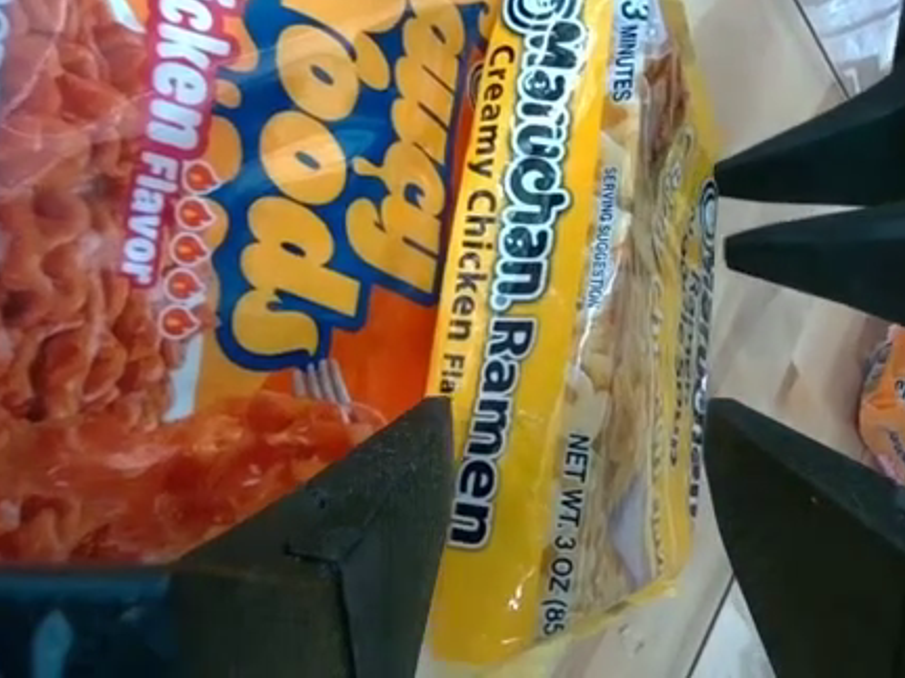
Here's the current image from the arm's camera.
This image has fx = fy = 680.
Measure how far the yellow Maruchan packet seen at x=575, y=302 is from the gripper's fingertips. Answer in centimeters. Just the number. 2.1
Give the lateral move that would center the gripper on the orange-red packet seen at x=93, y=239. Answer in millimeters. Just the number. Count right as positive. -61
